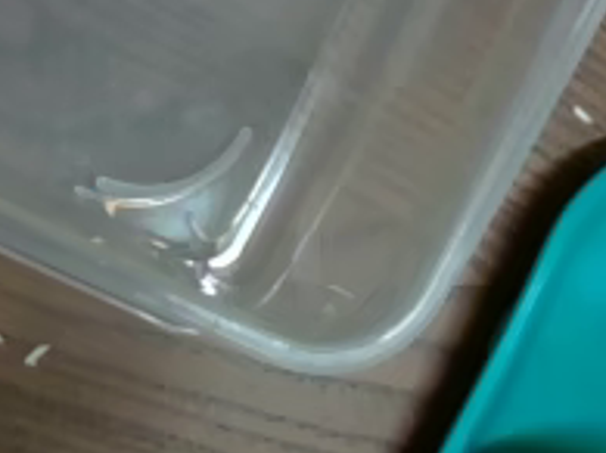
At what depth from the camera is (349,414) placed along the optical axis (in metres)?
0.254

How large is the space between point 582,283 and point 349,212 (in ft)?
0.211

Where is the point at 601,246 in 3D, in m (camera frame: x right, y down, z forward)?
(0.076, 0.006, 0.267)

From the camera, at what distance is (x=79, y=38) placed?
0.233 metres

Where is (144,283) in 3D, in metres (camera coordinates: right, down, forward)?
(-0.038, 0.014, 0.238)

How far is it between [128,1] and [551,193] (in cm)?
11.6

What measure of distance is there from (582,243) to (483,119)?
0.115m

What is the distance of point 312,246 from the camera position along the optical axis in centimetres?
25.0

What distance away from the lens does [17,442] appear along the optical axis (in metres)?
0.232

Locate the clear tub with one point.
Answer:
[1, 7]

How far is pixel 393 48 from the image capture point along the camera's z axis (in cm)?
25.5

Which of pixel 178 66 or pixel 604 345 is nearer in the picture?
pixel 178 66

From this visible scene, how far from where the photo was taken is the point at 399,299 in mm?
148

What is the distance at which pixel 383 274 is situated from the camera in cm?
15.3

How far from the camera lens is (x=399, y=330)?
0.145 metres

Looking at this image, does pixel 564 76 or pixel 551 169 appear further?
pixel 551 169

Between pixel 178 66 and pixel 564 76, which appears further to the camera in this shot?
pixel 178 66

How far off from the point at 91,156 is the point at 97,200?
1.0 cm
